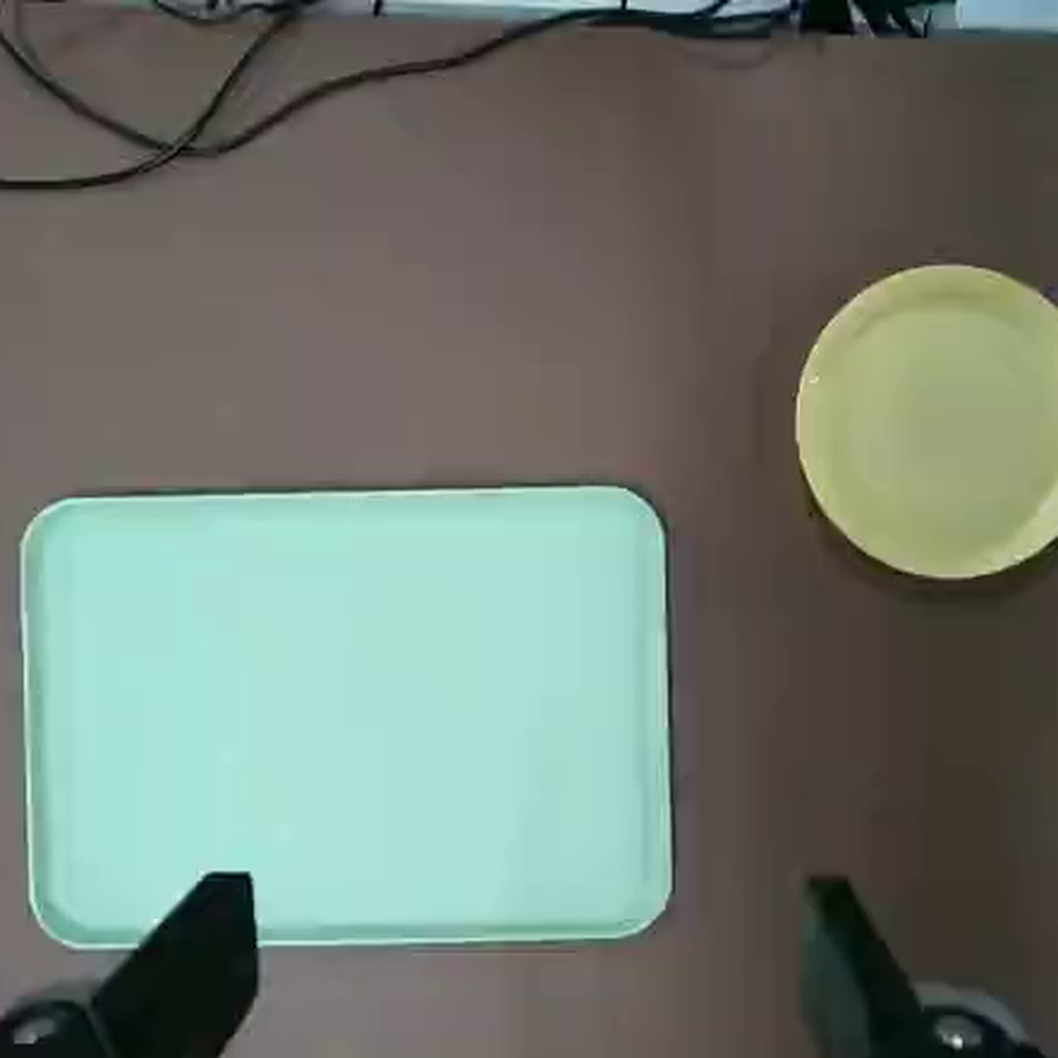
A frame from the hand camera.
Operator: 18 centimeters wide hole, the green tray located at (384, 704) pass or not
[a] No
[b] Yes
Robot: [a] No
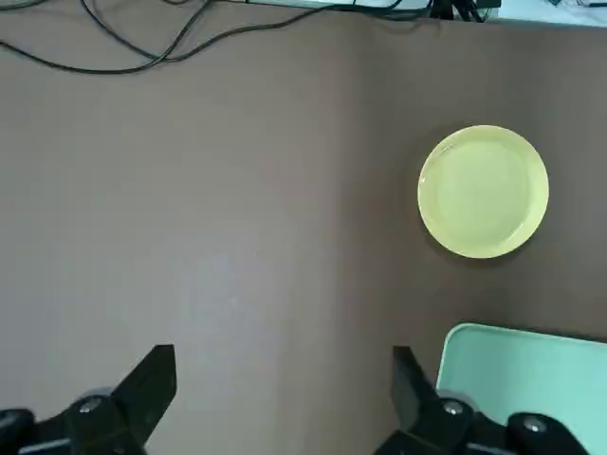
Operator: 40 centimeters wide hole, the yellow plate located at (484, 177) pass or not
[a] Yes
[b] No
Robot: [a] Yes
